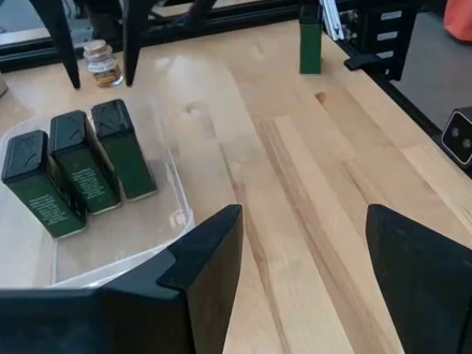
[request] Is the jar too wide to go between the gripper's fingers at their full opening of 3cm? Write 1 for yes and 0 for no.
[reply] 1
[request] To get the jar to the horizontal middle of the wrist-camera image, which way does it need to be moved sideways?
[reply] Right
